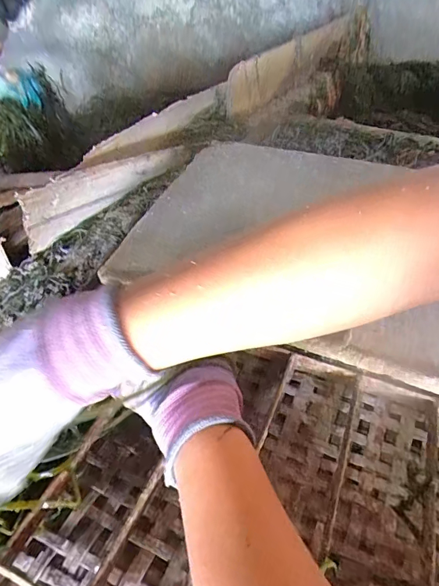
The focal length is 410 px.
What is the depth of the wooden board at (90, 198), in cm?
56.5
